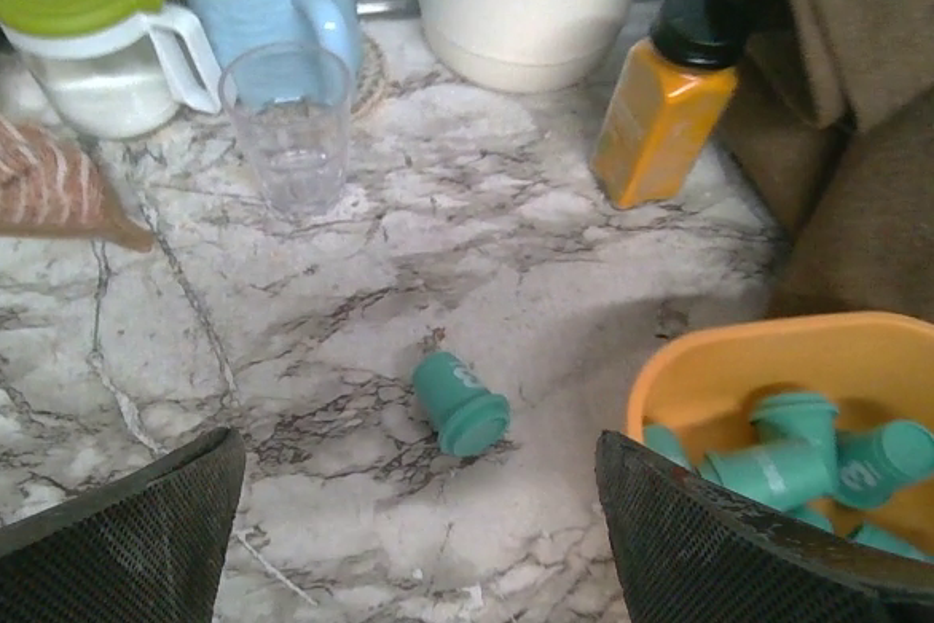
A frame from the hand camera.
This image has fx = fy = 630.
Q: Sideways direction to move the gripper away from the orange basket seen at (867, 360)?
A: left
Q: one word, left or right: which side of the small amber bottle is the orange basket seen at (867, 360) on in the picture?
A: right
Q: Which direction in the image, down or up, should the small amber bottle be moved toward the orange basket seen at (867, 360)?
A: down
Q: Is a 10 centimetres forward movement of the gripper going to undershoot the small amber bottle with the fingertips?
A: yep
